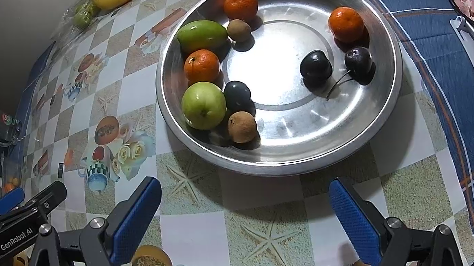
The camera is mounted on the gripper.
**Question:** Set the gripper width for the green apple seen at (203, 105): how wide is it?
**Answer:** Around 3.6 cm, I'd say.

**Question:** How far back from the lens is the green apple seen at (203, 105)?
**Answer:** 15.7 cm.

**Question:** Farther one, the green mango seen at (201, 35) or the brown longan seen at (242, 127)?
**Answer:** That would be the green mango.

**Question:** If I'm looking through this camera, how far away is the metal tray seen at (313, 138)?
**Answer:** That's 16.9 cm.

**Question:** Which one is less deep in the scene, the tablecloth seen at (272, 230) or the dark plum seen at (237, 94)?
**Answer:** The tablecloth is closest.

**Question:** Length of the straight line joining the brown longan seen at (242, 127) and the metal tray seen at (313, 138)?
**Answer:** Around 6.1 cm.

